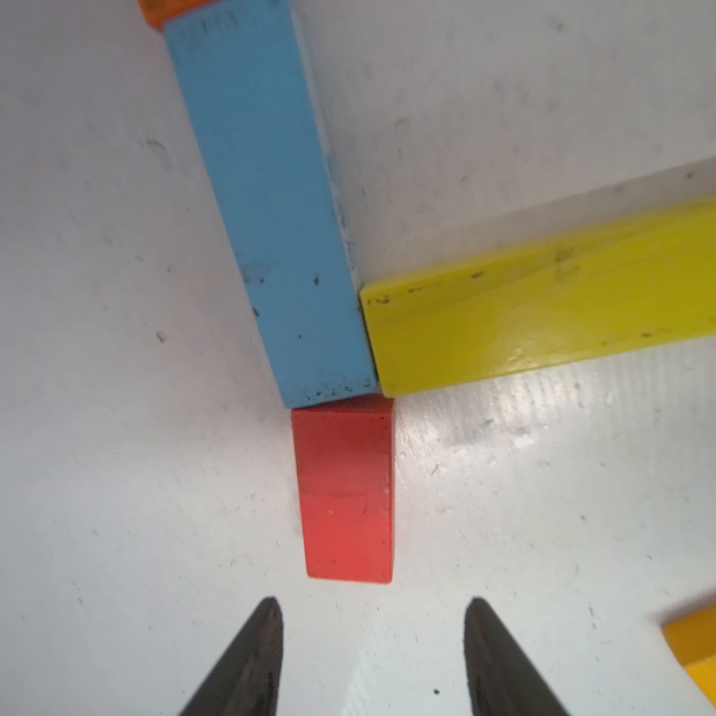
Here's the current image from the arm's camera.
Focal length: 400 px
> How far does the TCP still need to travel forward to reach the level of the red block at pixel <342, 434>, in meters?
about 0.033 meters
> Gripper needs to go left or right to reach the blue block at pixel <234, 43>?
left
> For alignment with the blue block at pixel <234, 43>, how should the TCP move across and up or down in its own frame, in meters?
left 0.024 meters, then up 0.109 meters
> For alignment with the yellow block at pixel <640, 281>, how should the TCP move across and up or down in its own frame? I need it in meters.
right 0.065 meters, then up 0.066 meters
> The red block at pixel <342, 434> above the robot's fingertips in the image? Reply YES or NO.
YES
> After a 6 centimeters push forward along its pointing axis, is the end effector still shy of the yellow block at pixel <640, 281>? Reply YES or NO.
NO
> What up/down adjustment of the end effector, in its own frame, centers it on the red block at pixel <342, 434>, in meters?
up 0.024 meters
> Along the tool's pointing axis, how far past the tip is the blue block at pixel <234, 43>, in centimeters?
about 4.1 centimeters
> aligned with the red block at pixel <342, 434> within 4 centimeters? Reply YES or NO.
YES
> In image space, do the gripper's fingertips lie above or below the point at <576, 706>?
above
